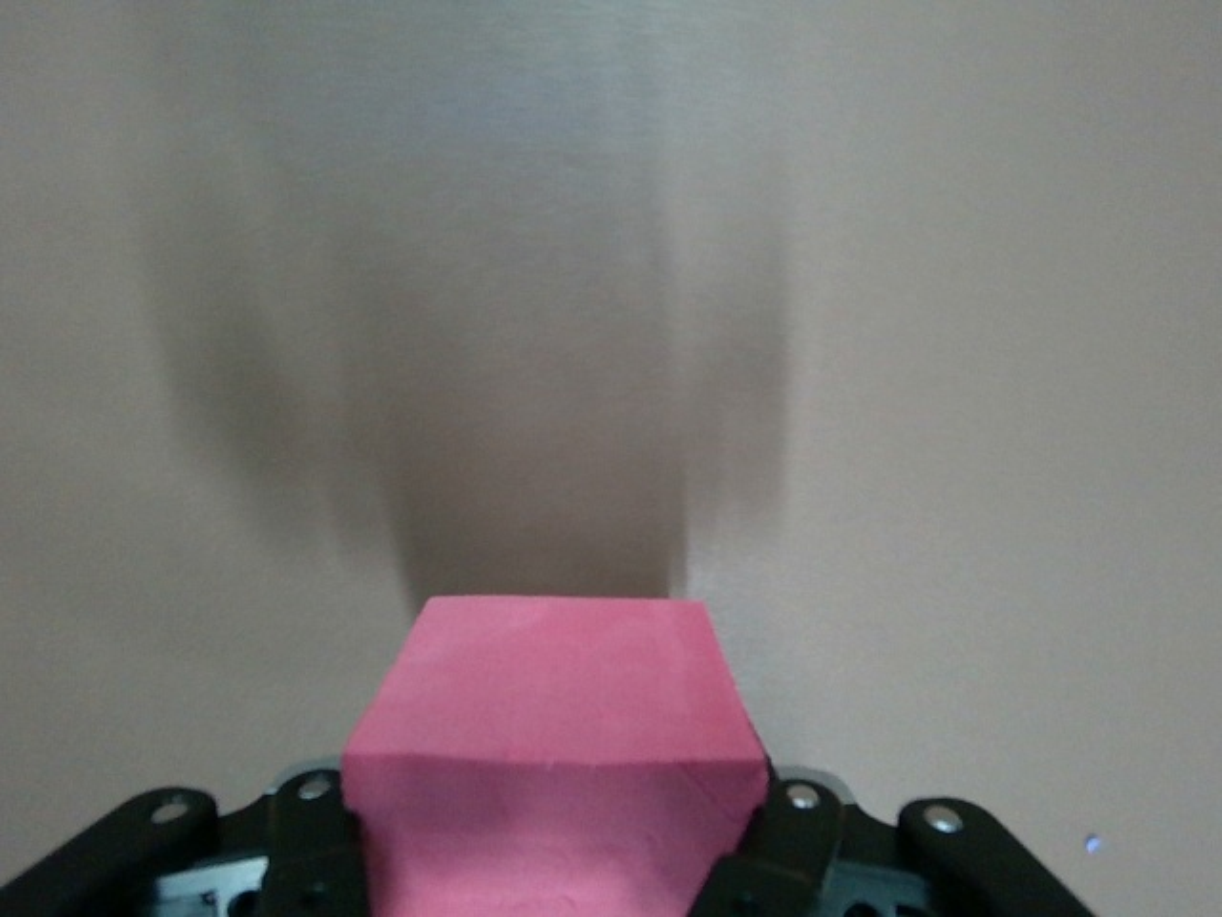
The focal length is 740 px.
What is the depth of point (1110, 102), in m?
0.168
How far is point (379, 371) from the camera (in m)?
0.173
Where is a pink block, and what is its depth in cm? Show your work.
Position in the image: (554, 755)
Edges: (344, 756), (764, 756)
Span in the image = 764 − 344 = 420 px
Real span ≈ 6.3 cm
Distance = focal length × real span / span in the image = 740 × 6.3 / 420 = 11.1 cm
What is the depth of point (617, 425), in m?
0.179
